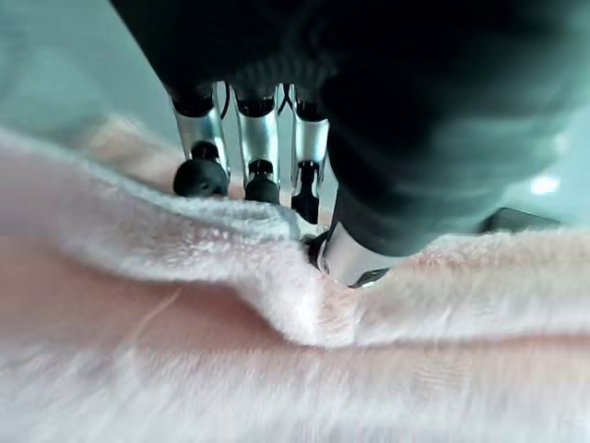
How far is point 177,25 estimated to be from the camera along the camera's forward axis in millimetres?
62

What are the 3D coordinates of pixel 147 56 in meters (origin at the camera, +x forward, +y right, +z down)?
(0.074, -0.039, -0.046)

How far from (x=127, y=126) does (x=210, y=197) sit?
0.336 ft

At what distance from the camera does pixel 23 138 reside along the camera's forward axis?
162 millimetres

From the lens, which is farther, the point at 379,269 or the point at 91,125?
the point at 91,125

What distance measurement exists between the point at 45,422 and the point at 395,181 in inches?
7.30

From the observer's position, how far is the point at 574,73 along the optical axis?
0.042 m

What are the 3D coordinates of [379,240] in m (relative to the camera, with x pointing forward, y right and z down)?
(0.081, 0.022, 0.001)

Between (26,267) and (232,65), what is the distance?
0.509 feet

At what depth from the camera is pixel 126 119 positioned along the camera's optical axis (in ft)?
0.589

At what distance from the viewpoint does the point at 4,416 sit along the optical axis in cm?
13.1

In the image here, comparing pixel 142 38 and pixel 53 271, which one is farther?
pixel 53 271

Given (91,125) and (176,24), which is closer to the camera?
(176,24)

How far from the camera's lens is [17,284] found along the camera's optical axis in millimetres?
143

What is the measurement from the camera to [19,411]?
133 millimetres

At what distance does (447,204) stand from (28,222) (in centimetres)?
19.2

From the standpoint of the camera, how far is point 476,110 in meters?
0.045

